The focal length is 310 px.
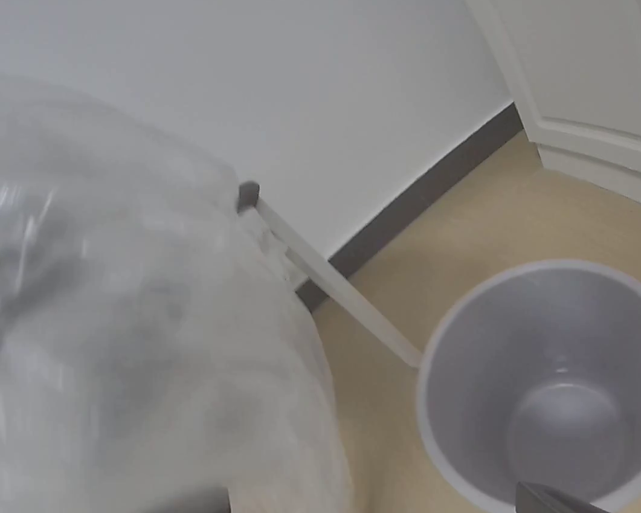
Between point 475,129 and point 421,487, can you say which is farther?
point 475,129

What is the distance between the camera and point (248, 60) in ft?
2.178

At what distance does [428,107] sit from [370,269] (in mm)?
470

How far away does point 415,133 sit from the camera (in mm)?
797

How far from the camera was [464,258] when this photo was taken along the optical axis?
66.4 centimetres

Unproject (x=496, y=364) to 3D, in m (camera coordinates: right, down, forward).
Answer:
(0.205, 0.120, 0.310)

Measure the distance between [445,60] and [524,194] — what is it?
0.400m

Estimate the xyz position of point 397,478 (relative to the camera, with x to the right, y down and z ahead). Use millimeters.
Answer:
(123, 369, 421)

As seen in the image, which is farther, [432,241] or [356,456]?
[432,241]

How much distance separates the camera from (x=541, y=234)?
1.819ft

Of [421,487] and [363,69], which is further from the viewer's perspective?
[363,69]

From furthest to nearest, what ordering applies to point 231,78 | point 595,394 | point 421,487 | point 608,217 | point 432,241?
1. point 432,241
2. point 231,78
3. point 608,217
4. point 421,487
5. point 595,394

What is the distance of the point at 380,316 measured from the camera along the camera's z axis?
1.601ft

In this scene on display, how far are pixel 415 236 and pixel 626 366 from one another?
2.179ft

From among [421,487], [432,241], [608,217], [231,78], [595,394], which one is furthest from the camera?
[432,241]

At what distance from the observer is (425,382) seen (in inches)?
9.98

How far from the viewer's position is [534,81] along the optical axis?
1.632 ft

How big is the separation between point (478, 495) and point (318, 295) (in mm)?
772

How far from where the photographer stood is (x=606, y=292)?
8.00 inches

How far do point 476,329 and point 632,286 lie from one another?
156 mm

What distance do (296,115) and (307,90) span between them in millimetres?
62

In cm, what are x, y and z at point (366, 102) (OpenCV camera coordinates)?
(10.2, -38.1, 74.6)

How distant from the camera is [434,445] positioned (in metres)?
0.206
